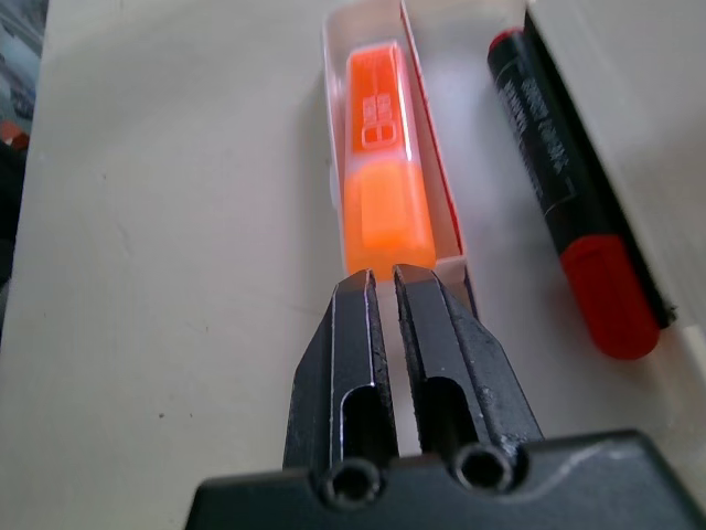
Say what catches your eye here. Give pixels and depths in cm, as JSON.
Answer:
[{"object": "red marker", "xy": [574, 210], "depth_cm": 12.6}, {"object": "orange marker", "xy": [380, 188], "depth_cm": 13.4}]

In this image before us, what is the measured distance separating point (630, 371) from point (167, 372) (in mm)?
143

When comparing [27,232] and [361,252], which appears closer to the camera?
[361,252]

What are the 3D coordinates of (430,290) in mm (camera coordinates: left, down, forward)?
(-16, 5, 82)

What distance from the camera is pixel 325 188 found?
0.17 metres

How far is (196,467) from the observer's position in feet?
0.43

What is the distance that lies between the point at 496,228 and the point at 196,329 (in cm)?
10.9

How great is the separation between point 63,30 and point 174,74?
0.316 feet

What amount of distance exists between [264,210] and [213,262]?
0.03 m

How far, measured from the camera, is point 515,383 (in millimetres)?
64

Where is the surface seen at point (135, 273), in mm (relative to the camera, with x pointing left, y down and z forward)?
(81, 3, 165)

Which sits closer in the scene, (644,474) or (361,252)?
(644,474)

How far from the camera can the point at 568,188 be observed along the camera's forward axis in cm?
12.9

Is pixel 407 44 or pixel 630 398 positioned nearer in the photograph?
pixel 630 398

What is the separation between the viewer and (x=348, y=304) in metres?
0.08

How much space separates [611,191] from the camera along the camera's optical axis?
0.13 metres

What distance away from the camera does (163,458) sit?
133 mm

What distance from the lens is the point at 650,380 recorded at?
0.394 feet
